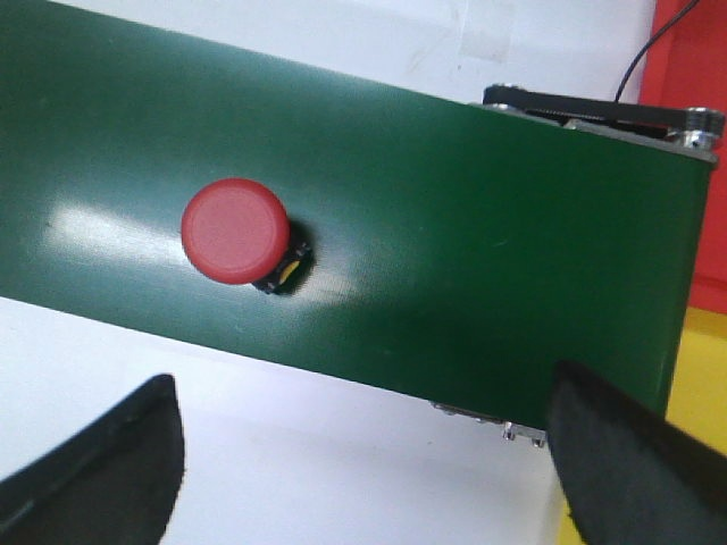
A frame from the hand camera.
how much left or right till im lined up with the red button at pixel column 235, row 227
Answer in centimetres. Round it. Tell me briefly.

About 5 cm left, I think.

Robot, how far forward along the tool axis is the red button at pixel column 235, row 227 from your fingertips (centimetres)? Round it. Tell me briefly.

Roughly 8 cm.

